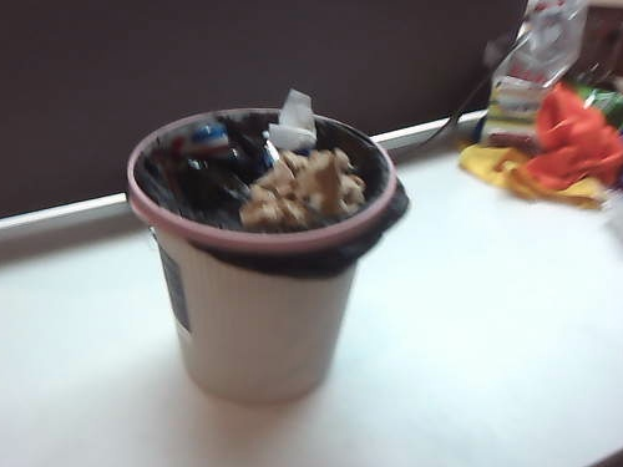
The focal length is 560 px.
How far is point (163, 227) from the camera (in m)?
0.474
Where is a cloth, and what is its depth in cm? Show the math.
Position in the image: (501, 167)
Edge pixels: (461, 152), (599, 203)
Span in the image = √((599 - 461)² + (203 - 152)²) = 147 px
Real span ≈ 24.8 cm
Depth = focal length · real span / span in the image = 560 · 24.8 / 147 = 94.5 cm
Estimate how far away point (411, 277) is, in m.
0.824
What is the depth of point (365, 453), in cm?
60.4
